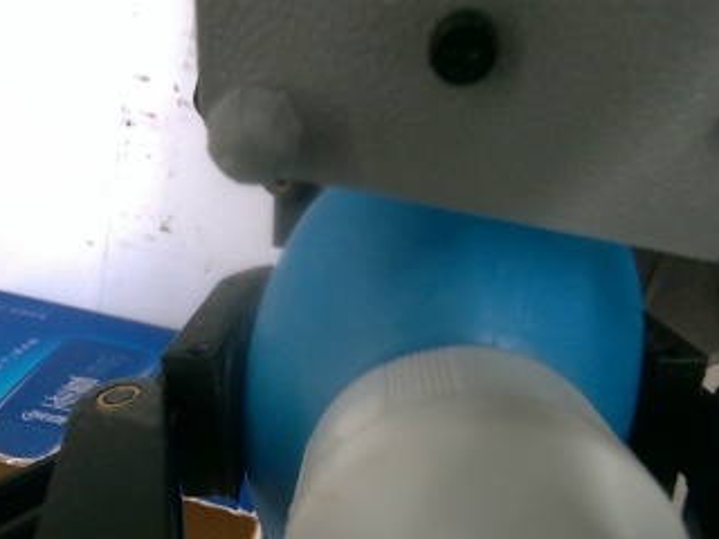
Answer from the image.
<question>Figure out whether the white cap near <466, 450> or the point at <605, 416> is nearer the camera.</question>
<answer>the white cap near <466, 450></answer>
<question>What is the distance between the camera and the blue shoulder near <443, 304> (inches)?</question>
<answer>roughly 2.6 in</answer>
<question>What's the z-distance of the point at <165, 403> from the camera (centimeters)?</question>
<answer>roughly 6.9 cm</answer>
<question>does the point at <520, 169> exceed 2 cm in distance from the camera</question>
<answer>yes</answer>
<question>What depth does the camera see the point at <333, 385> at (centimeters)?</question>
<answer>roughly 6.8 cm</answer>
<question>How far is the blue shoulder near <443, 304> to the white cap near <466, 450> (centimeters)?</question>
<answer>roughly 2.3 cm</answer>
